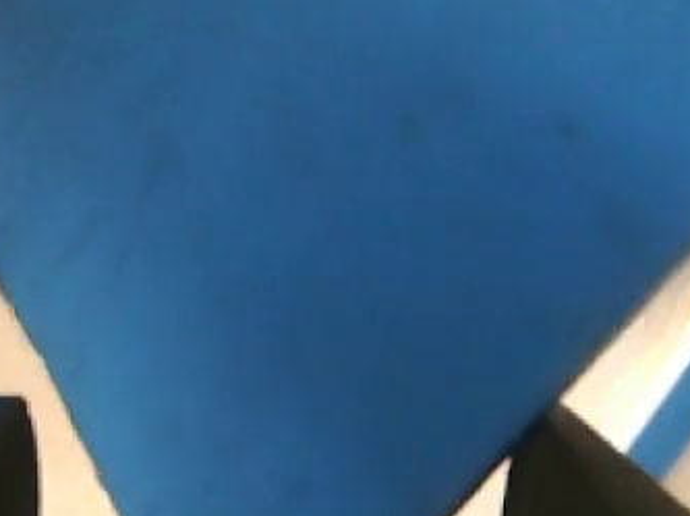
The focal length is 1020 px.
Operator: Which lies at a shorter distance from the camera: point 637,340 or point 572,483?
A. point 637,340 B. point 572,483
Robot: B
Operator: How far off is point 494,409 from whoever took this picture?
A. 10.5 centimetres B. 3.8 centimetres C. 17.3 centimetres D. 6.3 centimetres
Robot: A
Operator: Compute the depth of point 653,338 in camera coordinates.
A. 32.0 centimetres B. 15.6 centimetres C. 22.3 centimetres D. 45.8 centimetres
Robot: B
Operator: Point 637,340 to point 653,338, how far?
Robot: 0.3 centimetres
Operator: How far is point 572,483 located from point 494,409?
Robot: 1.0 centimetres
